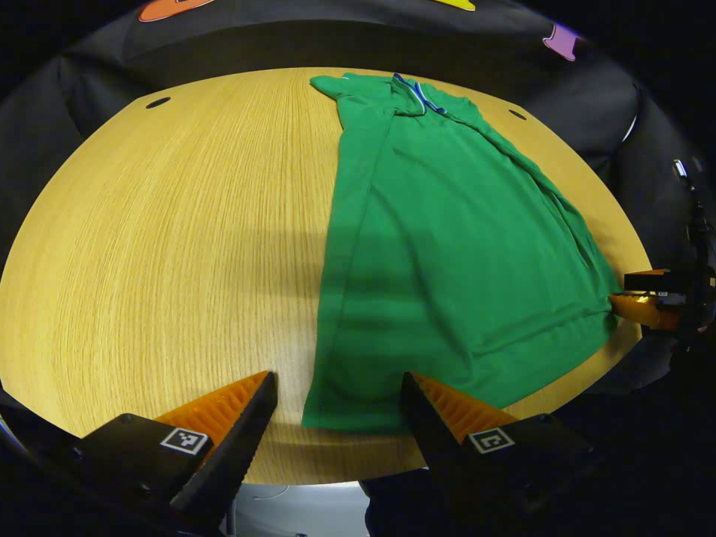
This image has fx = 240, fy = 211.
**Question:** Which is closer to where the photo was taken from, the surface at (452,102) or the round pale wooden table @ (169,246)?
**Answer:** round pale wooden table @ (169,246)

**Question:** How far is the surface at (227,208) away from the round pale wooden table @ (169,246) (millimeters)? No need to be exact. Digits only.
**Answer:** 61

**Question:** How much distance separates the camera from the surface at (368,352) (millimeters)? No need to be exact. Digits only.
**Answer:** 140

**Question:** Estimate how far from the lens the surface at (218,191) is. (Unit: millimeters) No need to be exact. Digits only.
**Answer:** 175

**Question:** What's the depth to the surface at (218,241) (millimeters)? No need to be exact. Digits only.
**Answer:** 156

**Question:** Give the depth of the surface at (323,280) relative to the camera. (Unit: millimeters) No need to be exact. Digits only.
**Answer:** 155

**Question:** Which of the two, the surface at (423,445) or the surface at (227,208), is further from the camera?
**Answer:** surface at (227,208)

